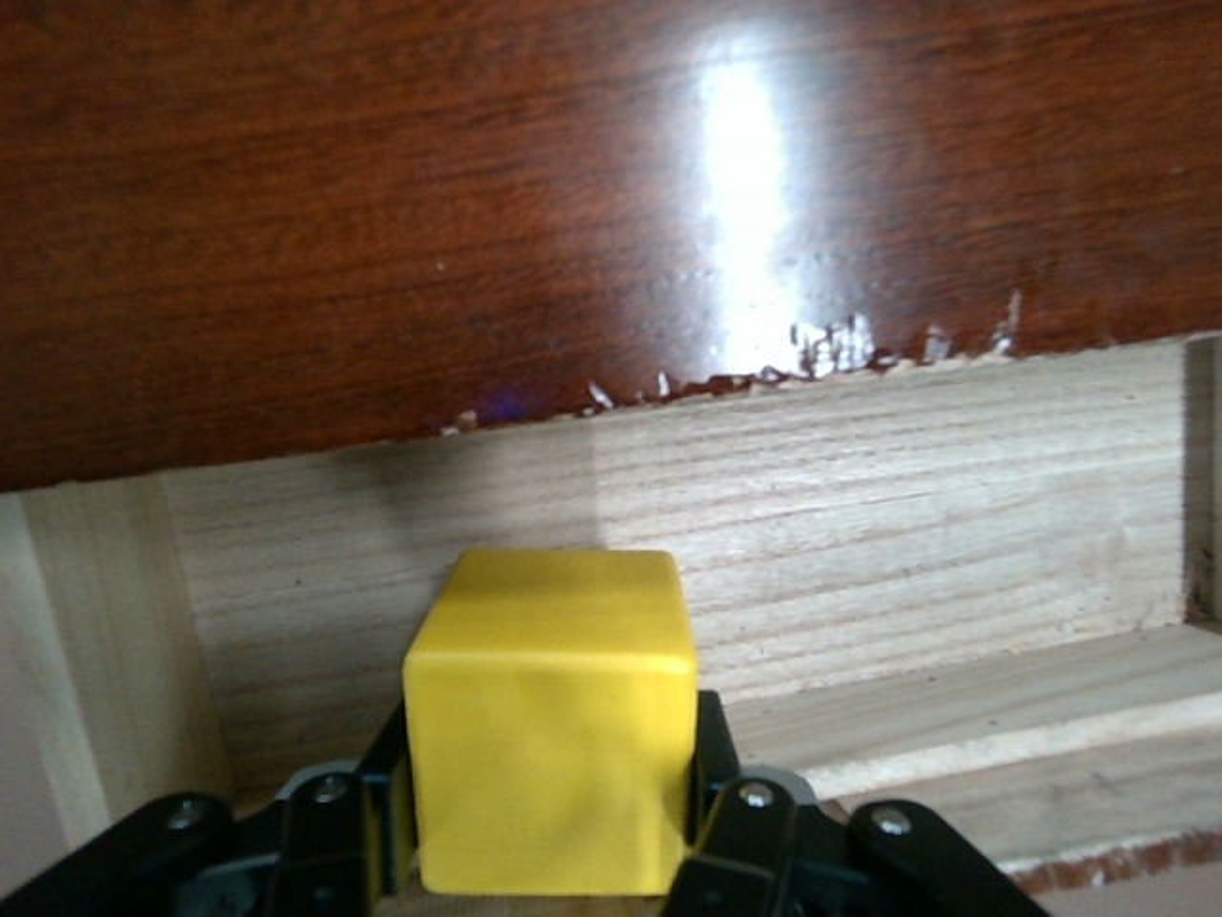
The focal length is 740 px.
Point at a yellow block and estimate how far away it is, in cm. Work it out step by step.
Location: (548, 667)
Edge pixels: (409, 723), (694, 723)
Size in pixels = 694 - 409 = 285 px
True size: about 5.0 cm
Distance = focal length * true size / size in pixels = 740 * 5.0 / 285 = 13.0 cm
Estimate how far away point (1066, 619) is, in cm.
23.1
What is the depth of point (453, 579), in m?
0.16
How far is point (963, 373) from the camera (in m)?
0.22
